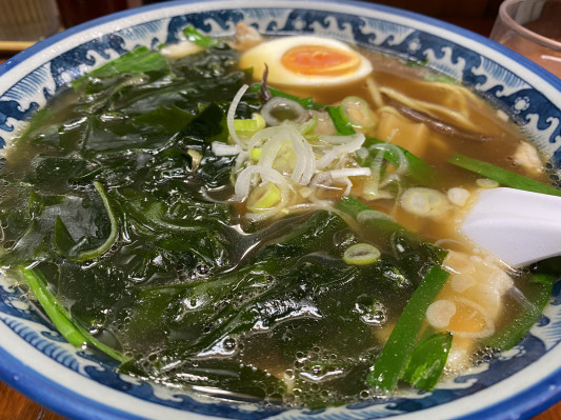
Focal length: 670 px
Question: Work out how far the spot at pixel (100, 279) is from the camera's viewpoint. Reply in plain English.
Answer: About 181 millimetres.

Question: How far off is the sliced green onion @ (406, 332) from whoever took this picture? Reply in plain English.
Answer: Depth: 174 millimetres.

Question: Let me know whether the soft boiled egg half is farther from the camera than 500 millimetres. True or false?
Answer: false

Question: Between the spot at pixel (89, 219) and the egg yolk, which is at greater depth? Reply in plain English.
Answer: The egg yolk is further away.

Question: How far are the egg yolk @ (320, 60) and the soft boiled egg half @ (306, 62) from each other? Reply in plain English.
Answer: roughly 6 millimetres

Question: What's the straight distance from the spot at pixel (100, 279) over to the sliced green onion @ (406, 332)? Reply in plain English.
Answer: I get 83 millimetres.

